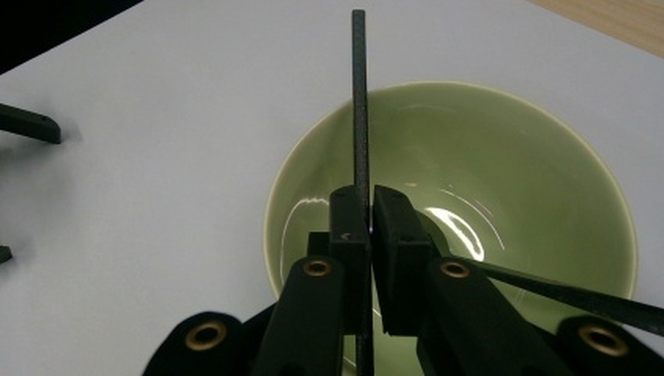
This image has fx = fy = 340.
How far from the camera would you say the thin black stick near (359, 94) is? Use metres. Return JSON. -> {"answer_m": 0.125}
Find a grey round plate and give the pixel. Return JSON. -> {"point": null}
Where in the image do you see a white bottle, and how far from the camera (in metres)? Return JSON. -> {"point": null, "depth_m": null}
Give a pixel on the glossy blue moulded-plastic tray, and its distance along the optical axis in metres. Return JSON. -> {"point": null, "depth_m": null}
